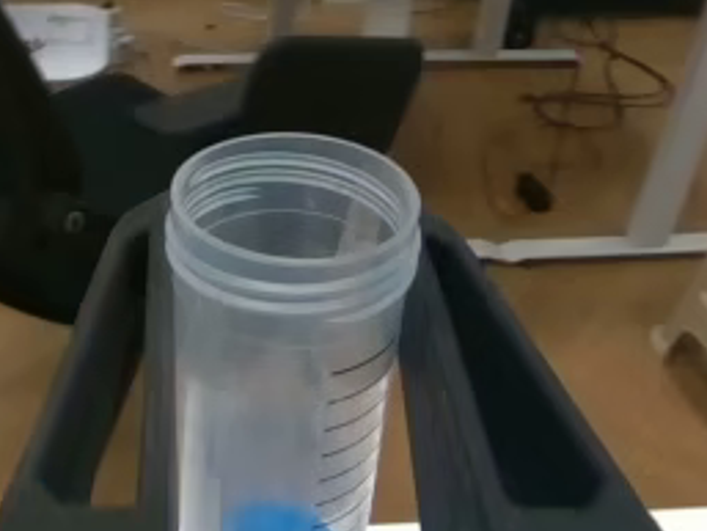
Operator: Which sits further from the lens, the spot at pixel [240, 67] or the spot at pixel [689, 89]?
Robot: The spot at pixel [240, 67].
Operator: Which sits further from the lens, the spot at pixel [414, 504] or the spot at pixel [452, 64]?
Robot: The spot at pixel [452, 64].
Operator: what depth is the spot at pixel [199, 34] at
Robot: ~2.67 m.
Operator: How far back from the lens is the spot at pixel [559, 45]?
Robot: ~2.81 m.
Operator: Can you tell how far the spot at pixel [540, 72] is from the camera?
Robot: ~2.62 m.
Operator: I want to know how far the spot at pixel [199, 34] is from the spot at pixel [240, 67].
Robot: ~0.28 m.
